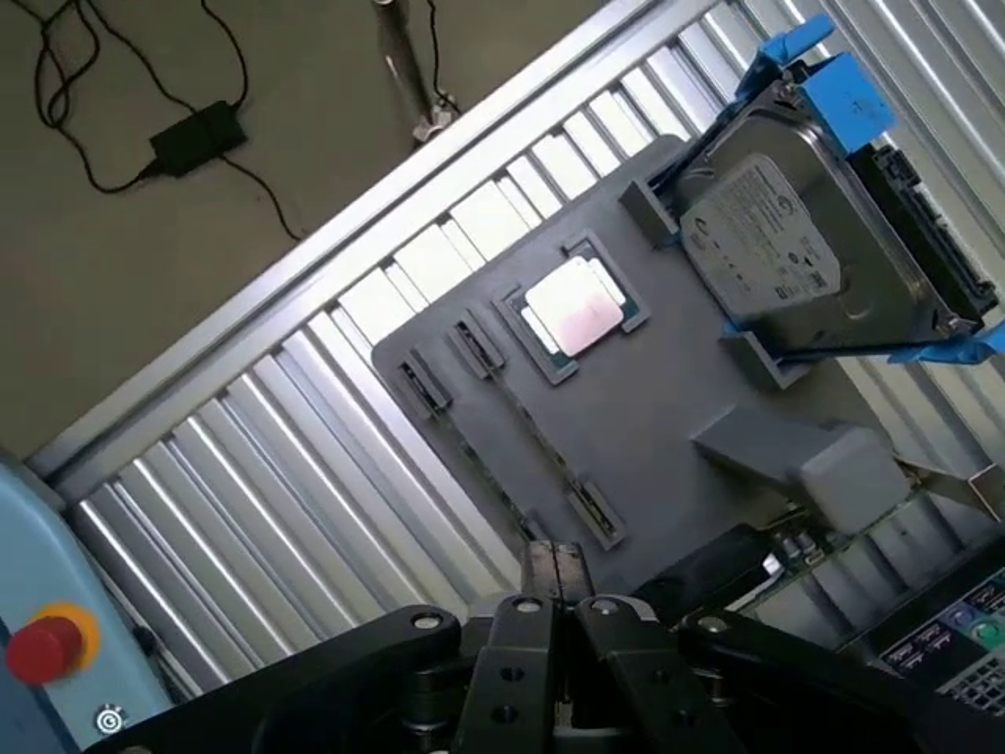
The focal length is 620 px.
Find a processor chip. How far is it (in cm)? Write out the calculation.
Position in the image: (573, 307)
Edges: (535, 333), (613, 279)
Span in the image = sqrt((613 - 535)^2 + (333 - 279)^2) = 95 px
Actual span ≈ 5.0 cm
Depth = focal length * actual span / span in the image = 620 * 5.0 / 95 = 32.6 cm
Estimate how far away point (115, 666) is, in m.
0.312
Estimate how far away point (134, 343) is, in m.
1.208
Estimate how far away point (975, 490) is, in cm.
22.0
